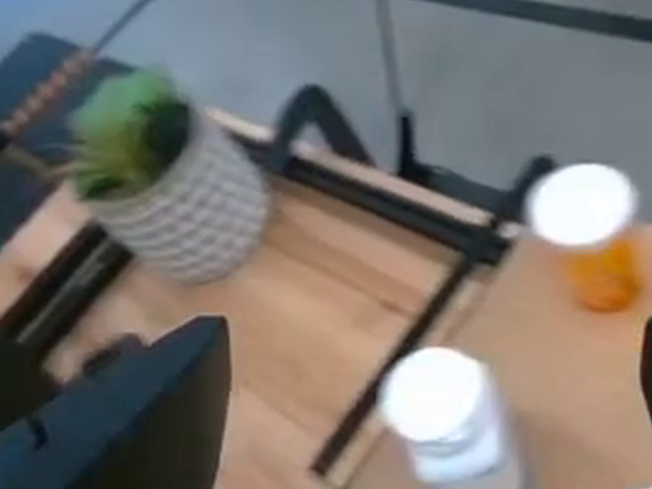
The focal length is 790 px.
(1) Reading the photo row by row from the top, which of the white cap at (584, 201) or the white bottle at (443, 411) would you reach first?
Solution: The white cap
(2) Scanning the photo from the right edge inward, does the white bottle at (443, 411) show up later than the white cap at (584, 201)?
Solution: Yes
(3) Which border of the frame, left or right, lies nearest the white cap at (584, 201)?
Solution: Right
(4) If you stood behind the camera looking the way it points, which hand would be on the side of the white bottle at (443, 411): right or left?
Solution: Right
